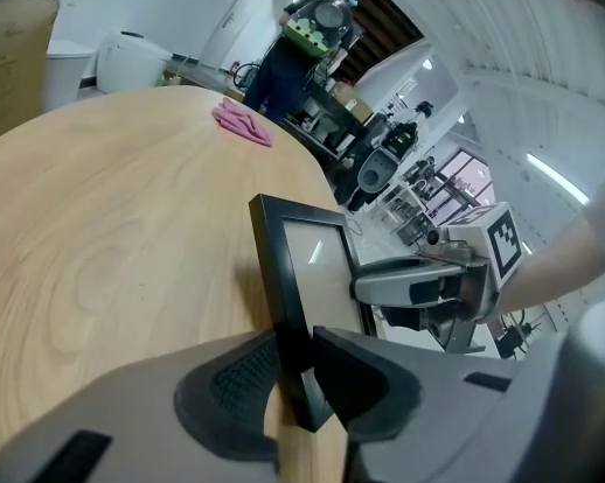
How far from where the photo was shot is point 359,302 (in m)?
0.16

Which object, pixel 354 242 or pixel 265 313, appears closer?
pixel 265 313

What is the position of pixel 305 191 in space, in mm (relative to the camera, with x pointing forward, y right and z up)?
(331, 6, 95)

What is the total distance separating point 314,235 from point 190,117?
31.6cm

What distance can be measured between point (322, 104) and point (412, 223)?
2985 mm

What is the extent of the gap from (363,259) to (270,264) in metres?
1.53

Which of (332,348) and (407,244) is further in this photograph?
(407,244)

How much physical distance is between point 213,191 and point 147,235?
0.09 metres

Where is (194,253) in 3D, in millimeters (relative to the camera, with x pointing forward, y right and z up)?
(117, -79, -9)

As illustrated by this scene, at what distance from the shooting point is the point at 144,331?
67mm

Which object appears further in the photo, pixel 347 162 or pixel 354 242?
pixel 347 162

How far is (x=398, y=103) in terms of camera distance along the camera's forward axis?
10.868 feet

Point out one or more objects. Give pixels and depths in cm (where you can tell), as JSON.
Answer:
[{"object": "table", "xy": [91, 264]}, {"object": "pink cloth", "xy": [242, 124], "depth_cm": 33.5}]

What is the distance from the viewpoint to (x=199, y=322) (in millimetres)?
92

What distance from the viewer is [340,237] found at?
16.7 centimetres

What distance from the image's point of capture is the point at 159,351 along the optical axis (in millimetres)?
67

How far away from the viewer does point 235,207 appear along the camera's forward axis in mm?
178

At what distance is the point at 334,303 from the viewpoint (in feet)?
0.44
